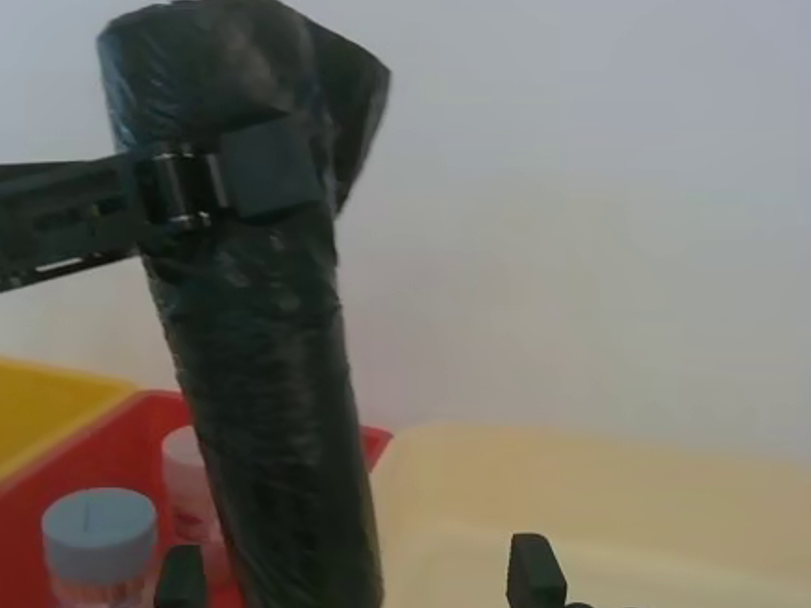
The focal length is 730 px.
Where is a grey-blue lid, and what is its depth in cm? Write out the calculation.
Pixel: (97, 531)
Endpoints: (43, 535), (156, 535)
Apparent size = 156 - 43 = 113 px
Actual size ≈ 4.6 cm
Distance = focal length × actual size / apparent size = 730 × 4.6 / 113 = 29.7 cm
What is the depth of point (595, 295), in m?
0.43
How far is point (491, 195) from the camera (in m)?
0.43
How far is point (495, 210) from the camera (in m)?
0.43
